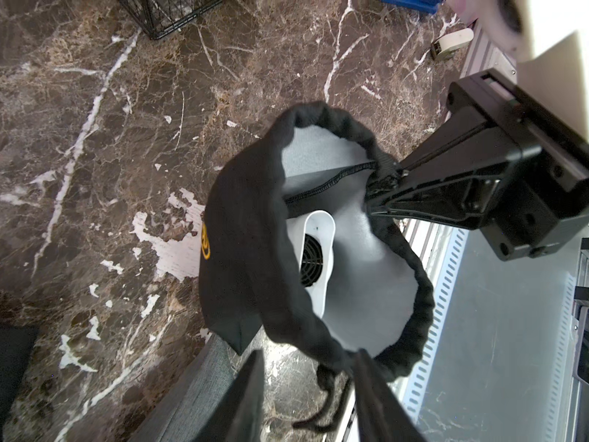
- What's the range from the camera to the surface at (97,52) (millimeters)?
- 269 millimeters from the camera.
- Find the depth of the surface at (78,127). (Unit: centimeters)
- Looks like 26 centimeters.
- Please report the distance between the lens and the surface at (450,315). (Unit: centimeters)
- About 41 centimeters.
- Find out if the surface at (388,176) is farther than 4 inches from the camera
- yes
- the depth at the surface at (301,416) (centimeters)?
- I'd say 31 centimeters.
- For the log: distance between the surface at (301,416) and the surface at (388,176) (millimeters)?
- Around 303 millimeters, point to point.
